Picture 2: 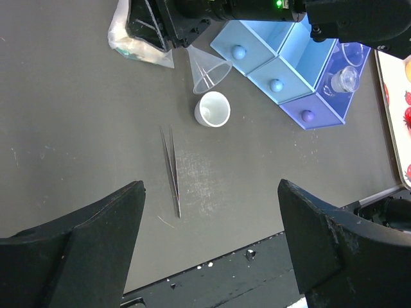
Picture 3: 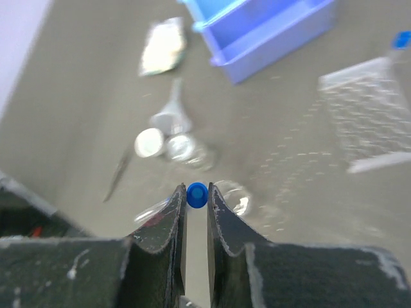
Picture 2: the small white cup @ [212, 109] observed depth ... 13.6 inches
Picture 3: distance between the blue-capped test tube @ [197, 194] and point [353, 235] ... 11.3 inches
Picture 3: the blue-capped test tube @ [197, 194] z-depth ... 5.1 inches
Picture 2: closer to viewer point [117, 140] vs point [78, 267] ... point [78, 267]
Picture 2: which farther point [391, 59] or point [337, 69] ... point [391, 59]
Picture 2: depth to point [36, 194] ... 10.4 inches
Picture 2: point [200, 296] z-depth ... 13.2 inches
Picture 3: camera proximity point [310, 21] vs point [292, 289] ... point [292, 289]
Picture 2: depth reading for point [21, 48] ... 10.5 inches
